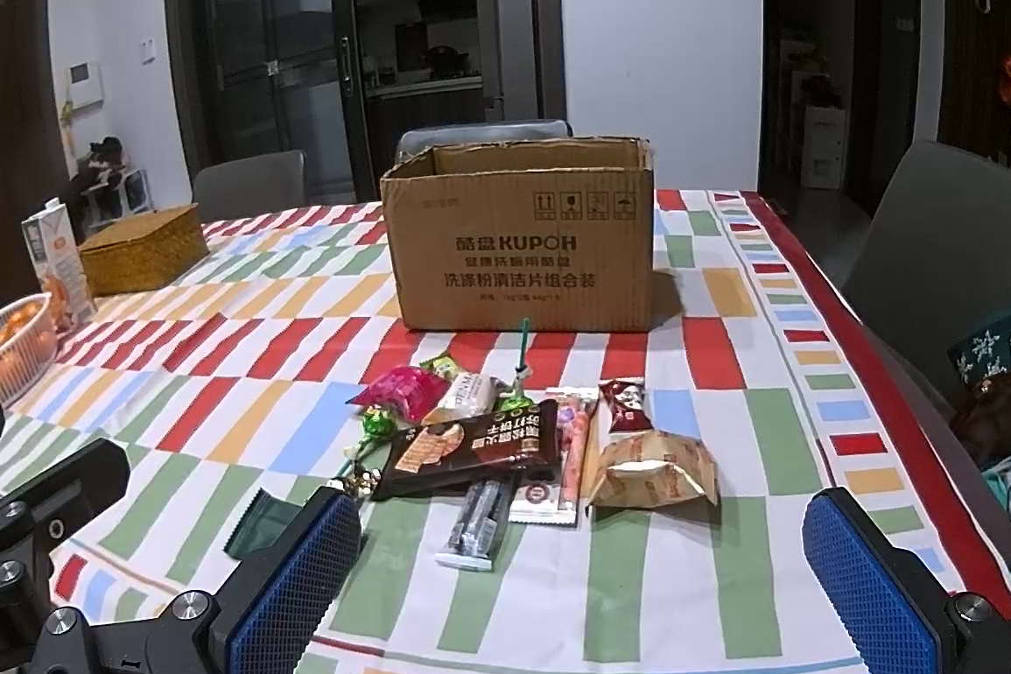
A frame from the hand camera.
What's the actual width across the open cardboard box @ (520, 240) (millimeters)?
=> I'd estimate 230 millimeters.
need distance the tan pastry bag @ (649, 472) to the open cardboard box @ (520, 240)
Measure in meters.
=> That's roughly 0.235 meters.
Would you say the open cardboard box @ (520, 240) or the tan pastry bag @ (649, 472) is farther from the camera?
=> I think the open cardboard box.
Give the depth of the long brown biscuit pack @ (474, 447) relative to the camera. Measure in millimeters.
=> Approximately 321 millimeters.
